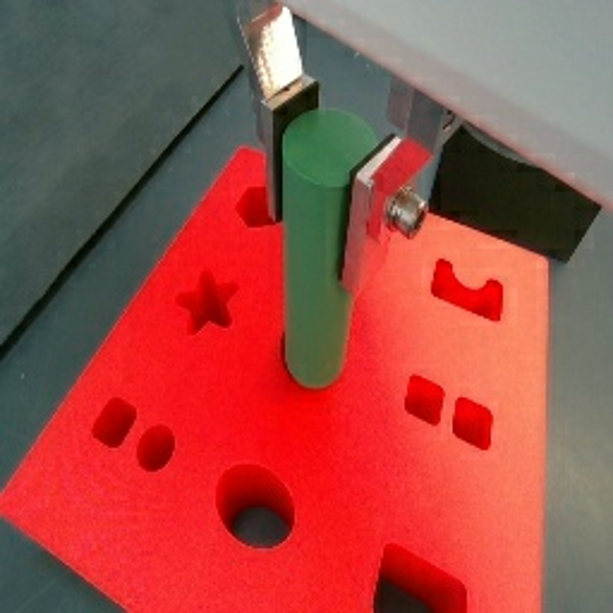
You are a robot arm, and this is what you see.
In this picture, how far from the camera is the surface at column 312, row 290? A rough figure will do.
146 mm
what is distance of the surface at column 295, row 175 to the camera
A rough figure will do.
120 mm
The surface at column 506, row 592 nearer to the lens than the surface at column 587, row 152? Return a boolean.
False
